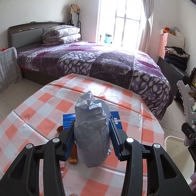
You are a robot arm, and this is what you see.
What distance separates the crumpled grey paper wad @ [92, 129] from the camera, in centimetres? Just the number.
8.5
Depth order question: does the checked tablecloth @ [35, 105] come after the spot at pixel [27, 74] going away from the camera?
No
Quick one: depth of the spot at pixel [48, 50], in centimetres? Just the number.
92.7
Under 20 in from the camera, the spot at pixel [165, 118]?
No
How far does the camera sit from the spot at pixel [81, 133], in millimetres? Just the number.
86
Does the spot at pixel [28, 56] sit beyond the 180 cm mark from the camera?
No
